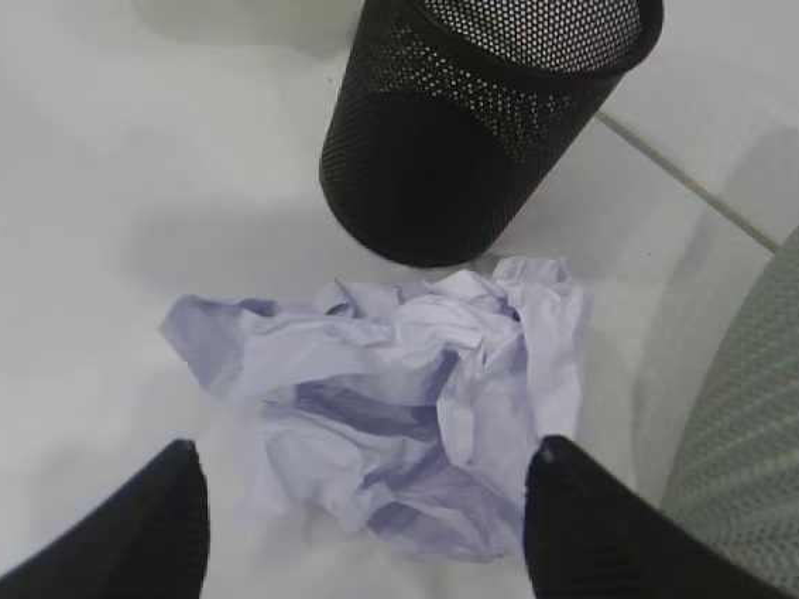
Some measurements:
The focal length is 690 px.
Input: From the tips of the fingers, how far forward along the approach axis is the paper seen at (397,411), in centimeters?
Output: 7.0 centimeters
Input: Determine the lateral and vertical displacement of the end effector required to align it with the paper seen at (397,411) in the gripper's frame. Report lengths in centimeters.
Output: right 1.1 centimeters; down 3.5 centimeters
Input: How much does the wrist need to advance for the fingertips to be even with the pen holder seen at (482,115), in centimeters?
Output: 9.3 centimeters
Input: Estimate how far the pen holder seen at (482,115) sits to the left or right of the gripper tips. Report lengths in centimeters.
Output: right 3.4 centimeters
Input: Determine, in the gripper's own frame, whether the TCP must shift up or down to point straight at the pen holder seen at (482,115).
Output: up
